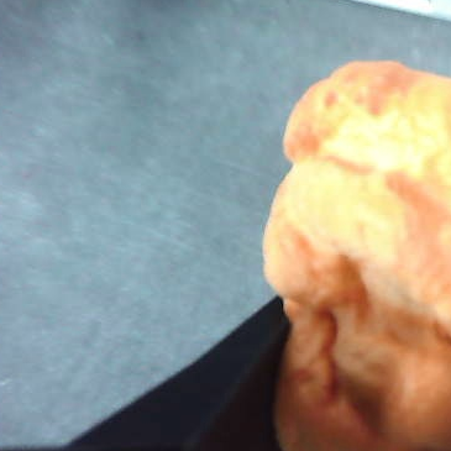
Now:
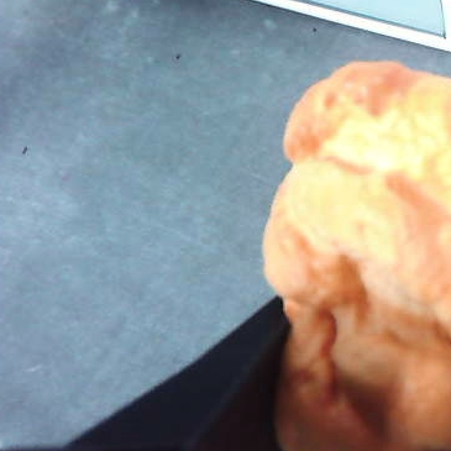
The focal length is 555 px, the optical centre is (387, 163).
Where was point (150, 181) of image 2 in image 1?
[116, 174]
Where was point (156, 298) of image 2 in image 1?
[129, 301]
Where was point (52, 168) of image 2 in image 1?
[11, 165]
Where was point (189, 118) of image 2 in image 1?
[155, 103]
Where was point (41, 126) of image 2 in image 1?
out of view
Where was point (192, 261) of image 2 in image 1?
[166, 260]
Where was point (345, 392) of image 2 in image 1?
moved
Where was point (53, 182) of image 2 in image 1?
[13, 180]
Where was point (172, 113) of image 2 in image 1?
[136, 98]
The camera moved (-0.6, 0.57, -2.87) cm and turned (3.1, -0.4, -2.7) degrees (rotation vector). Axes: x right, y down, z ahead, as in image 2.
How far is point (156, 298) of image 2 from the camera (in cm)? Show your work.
Same point in image 1: (129, 301)
Lens distortion: small
Corrected for the turn = (129, 301) rotated by (-3.1, 0.4, 2.7) degrees = (123, 320)
Disparity in x = 123 - 156 = -33 px
Pixels from centre = 123 - 387 = -264 px
Depth = (focal length × move right - pixels from centre × move ahead) / disparity = (555 × (-0.6) - (-264) × (-2.87)) / (-33) = (-333 - 757.68) / (-33) = -1090.68 / (-33) = 33.1 cm
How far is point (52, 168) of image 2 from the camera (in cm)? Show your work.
Same point in image 1: (11, 165)
Lens distortion: small
Corrected for the turn = (11, 165) rotated by (-3.1, 0.4, 2.7) degrees = (16, 177)
Disparity in x = 16 - 52 = -36 px
Pixels from centre = 16 - 387 = -371 px
Depth = (focal length × move right - pixels from centre × move ahead) / disparity = (555 × (-0.6) - (-371) × (-2.87)) / (-36) = (-333 - 1064.77) / (-36) = -1397.77 / (-36) = 38.8 cm
